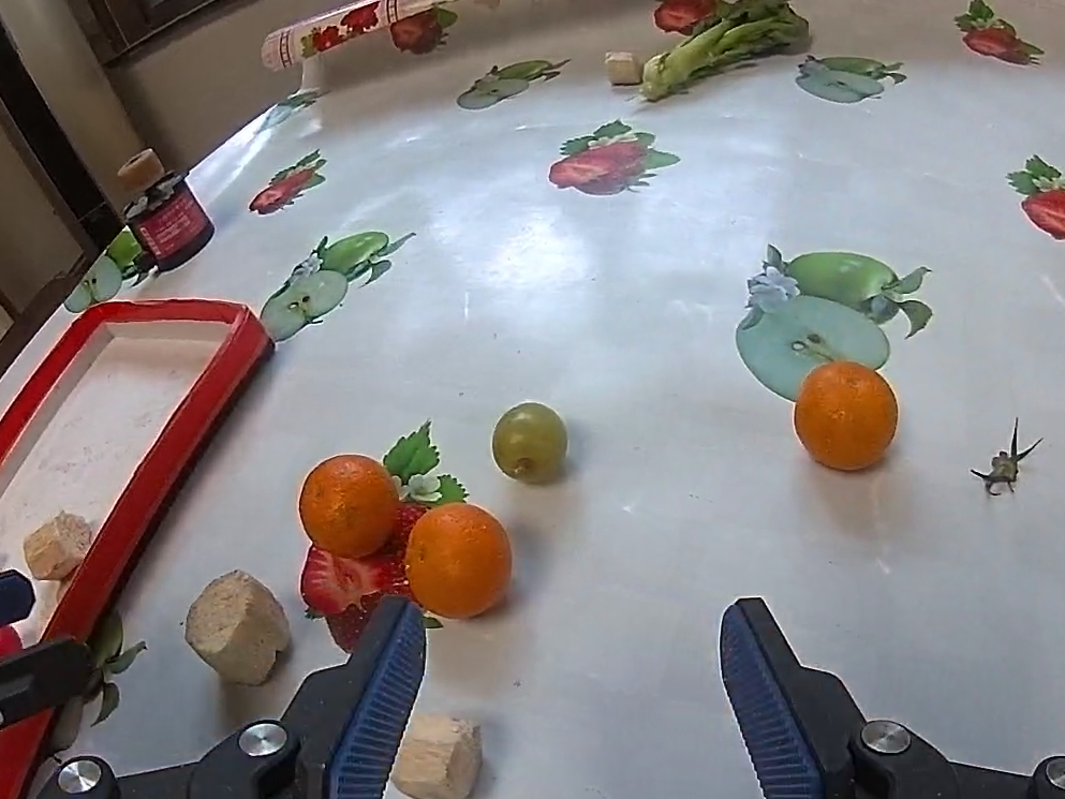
If the robot picked up the green leafy vegetable, which horizontal direction would it need to carry it to reach the red-rimmed tray at 164,432?
left
If the gripper picked up the green leafy vegetable, would it bring it closer to the camera or farther from the camera to place it at the red-rimmed tray at 164,432?
closer
Answer down or up: on screen, which way is the green grape-like fruit at 529,443 from the green leafy vegetable?
down
